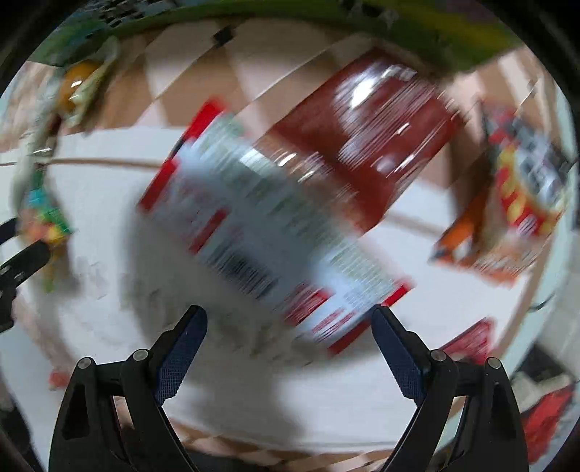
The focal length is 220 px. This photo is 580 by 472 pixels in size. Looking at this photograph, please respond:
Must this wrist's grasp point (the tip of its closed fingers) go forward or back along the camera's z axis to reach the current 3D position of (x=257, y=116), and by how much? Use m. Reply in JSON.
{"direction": "back", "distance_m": 0.033}

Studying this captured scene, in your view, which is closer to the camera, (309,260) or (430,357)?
(430,357)

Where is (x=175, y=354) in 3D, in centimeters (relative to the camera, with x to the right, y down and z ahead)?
(-4.5, 4.3, 7.3)

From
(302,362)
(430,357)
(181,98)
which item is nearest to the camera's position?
(430,357)

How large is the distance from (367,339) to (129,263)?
161 mm

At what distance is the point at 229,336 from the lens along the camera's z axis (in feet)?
0.42

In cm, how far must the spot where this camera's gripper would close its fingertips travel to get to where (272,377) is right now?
5.7

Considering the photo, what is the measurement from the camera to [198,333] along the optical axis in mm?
97

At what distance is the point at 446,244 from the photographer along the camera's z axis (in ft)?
0.34

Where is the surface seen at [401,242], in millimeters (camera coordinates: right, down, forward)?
(59, -2, 106)

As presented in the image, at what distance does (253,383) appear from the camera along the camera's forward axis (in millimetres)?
140

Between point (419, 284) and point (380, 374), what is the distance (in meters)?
0.07

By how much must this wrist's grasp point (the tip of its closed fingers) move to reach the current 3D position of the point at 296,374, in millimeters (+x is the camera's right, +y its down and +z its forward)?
(4, 51, 5)

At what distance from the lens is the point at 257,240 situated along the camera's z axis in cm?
10.7

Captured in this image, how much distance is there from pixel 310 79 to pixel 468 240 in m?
0.12

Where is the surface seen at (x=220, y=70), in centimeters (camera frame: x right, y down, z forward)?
(-3.7, -9.3, 8.7)

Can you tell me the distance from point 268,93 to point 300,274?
0.09 m

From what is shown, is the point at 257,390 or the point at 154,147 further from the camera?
the point at 257,390

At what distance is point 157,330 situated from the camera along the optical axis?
0.13 m

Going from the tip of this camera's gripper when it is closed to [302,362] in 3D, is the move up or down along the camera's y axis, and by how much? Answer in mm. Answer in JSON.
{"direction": "down", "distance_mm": 38}

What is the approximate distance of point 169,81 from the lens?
0.293 feet

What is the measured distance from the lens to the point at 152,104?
9.4cm

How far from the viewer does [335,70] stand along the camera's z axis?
8.4 cm

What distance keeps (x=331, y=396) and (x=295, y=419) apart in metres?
0.05

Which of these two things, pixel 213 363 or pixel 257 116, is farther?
pixel 213 363

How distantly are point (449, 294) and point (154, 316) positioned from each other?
0.647ft

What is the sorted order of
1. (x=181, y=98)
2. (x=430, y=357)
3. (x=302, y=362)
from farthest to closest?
(x=302, y=362)
(x=181, y=98)
(x=430, y=357)
